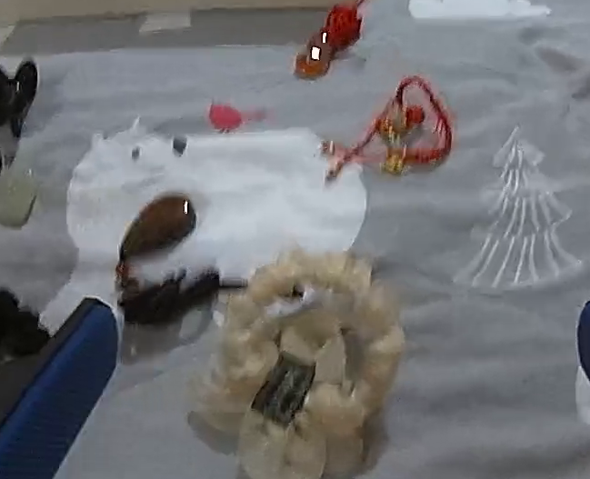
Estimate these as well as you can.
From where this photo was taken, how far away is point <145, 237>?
Measured from the camera, point <145, 237> is 244mm away.
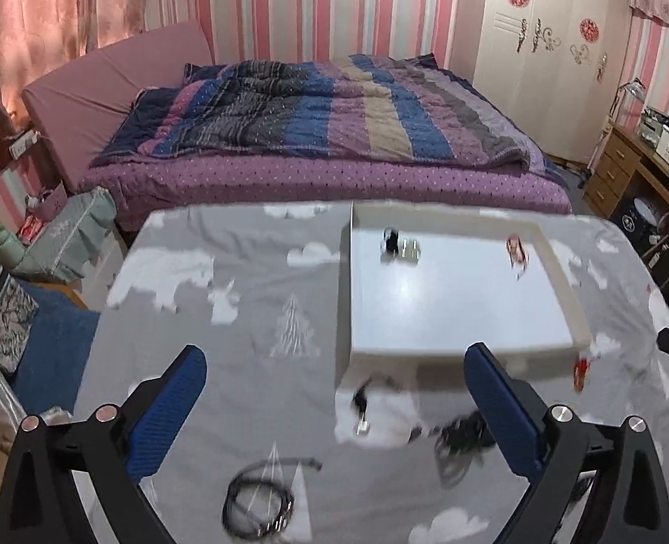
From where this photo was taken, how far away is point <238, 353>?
Measured from the camera, point <238, 353> is 330mm away.
